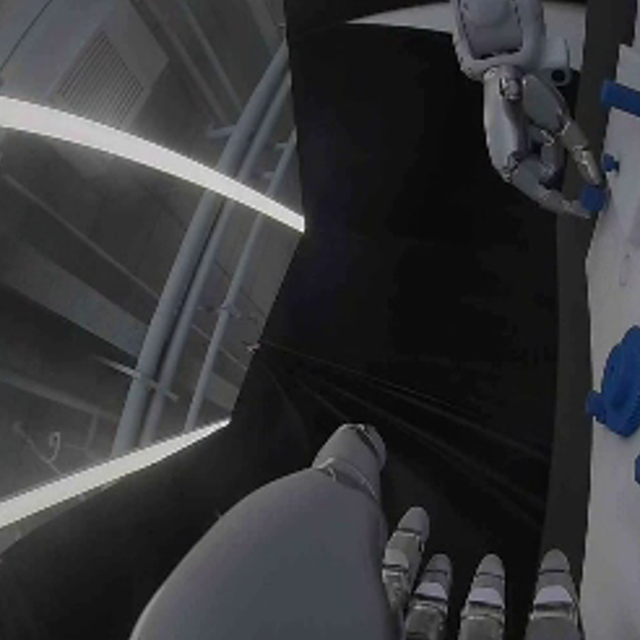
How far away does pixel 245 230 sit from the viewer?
11.228 feet

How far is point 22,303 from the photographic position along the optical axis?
179.7 centimetres

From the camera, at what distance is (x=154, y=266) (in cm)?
260.1

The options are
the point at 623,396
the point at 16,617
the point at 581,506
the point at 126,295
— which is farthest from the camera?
the point at 126,295

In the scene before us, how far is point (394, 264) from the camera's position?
5.161 ft

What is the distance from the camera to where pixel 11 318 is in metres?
1.74

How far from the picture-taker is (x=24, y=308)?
5.939ft

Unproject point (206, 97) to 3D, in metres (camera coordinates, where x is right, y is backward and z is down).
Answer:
(-0.929, -2.845, -1.555)

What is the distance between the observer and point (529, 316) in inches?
46.39

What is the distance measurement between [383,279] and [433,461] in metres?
0.71

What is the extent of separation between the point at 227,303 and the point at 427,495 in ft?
8.37

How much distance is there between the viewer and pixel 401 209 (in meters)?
1.60

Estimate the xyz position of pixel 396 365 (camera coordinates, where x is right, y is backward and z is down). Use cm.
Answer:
(27.9, -128.4, 12.8)

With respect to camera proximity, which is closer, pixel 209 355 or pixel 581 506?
pixel 581 506

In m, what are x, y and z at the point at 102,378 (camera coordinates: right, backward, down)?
(-1.560, -2.287, 0.260)

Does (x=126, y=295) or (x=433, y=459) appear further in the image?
(x=126, y=295)

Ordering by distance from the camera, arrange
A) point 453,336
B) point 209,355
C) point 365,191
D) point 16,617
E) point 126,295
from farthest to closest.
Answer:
1. point 209,355
2. point 126,295
3. point 365,191
4. point 453,336
5. point 16,617

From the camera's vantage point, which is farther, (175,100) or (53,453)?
(175,100)

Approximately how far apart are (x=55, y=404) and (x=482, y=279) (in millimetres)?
2606

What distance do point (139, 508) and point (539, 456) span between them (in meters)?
1.27

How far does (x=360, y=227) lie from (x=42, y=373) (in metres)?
2.07

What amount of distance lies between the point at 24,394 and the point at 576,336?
8.975 feet

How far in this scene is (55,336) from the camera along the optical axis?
6.553 ft
